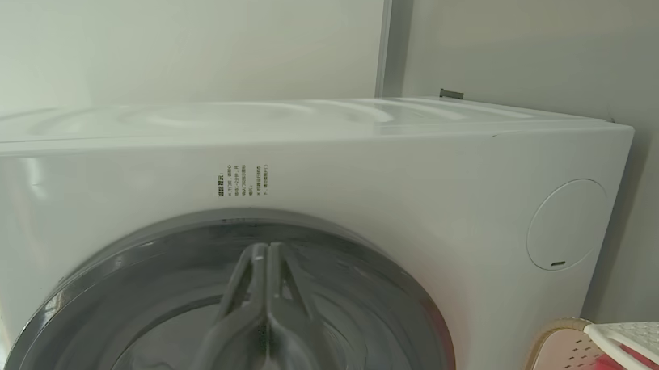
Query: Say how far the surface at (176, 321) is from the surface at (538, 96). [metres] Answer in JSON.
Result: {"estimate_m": 0.609}
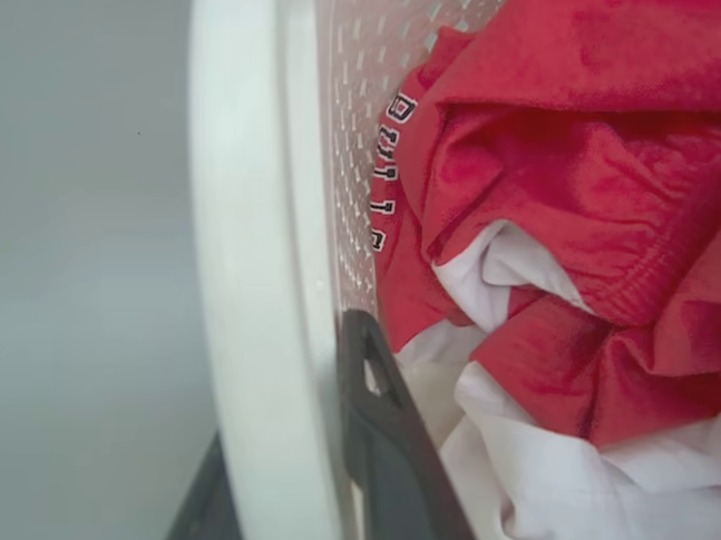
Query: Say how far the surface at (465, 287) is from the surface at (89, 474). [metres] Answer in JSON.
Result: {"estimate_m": 0.222}
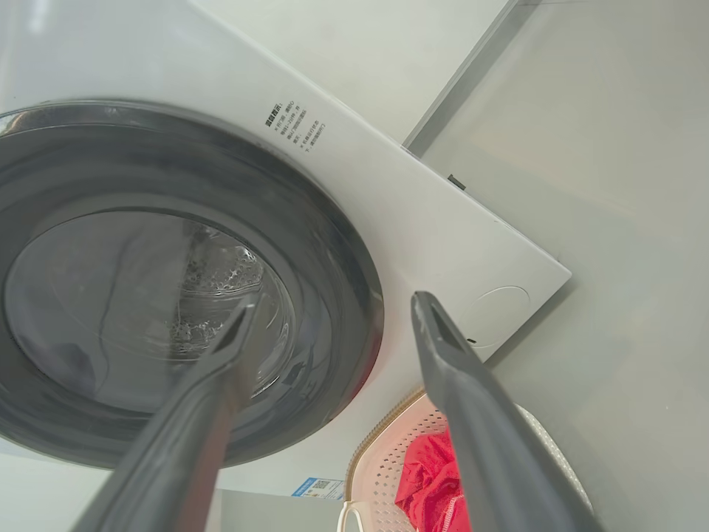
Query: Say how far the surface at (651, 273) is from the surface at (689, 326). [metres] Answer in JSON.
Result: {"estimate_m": 0.084}
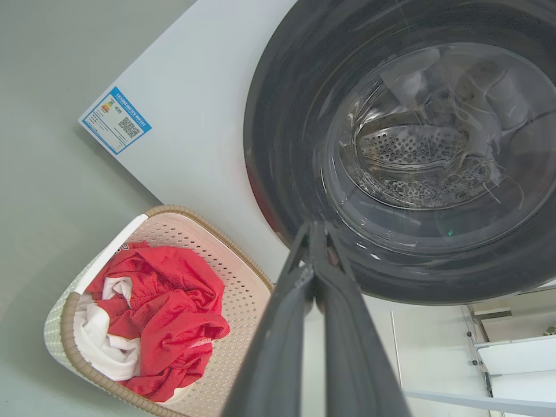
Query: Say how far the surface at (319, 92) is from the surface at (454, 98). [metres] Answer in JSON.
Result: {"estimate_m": 0.161}
